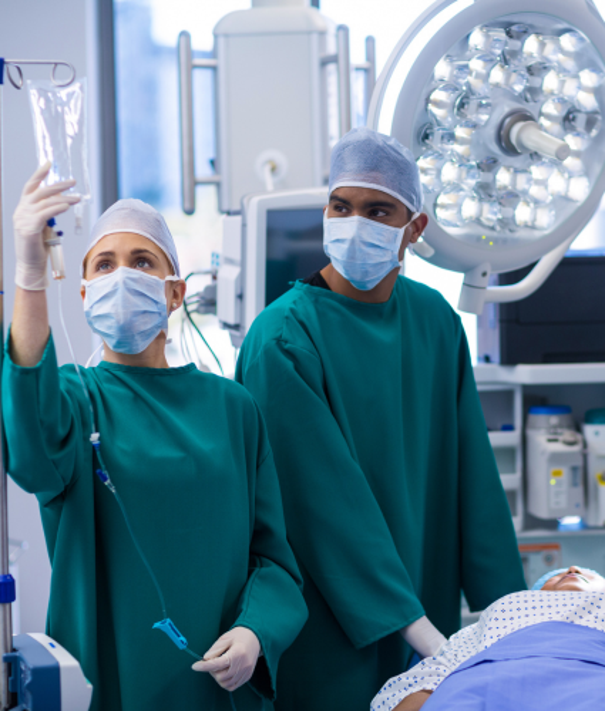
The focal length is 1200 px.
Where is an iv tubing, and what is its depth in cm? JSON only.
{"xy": [113, 487], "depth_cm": 169.2}
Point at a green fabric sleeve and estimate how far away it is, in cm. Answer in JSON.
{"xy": [330, 499], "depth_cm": 199.4}
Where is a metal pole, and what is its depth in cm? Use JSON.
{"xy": [187, 123], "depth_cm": 281.1}
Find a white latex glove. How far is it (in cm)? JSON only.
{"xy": [37, 226], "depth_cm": 153.0}
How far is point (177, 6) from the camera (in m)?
3.840
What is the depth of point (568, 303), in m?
3.104
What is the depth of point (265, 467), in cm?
187.3
